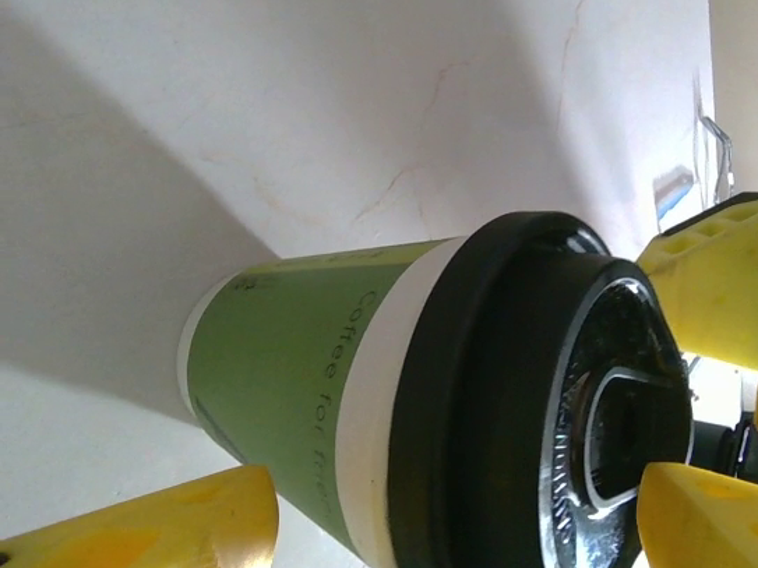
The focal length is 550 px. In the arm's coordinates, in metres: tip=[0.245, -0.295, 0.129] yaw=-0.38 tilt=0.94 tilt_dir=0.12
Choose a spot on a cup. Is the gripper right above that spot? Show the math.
Cup: pixel (320, 374)
Going straight down, the gripper lands at: (456, 493)
Offset right in the picture: about -0.006 m
Offset up in the picture: about 0.018 m
Picture right, in the arm's axes = (cos(yaw), sin(yaw)) = (cos(-0.38), sin(-0.38)) = (0.929, -0.371)
Picture up, in the arm's axes = (-sin(yaw), cos(yaw)) = (0.371, 0.929)
Move = offset right * picture right + offset up * picture up = -0.006 * (0.929, -0.371) + 0.018 * (0.371, 0.929) = (0.001, 0.019) m
New position = tip + move = (0.245, -0.295) + (0.001, 0.019) = (0.246, -0.276) m
Distance to move = sqrt(0.001^2 + 0.019^2) = 0.019 m
Lined up (within 0.02 m)? 0.019 < 0.02, so yes
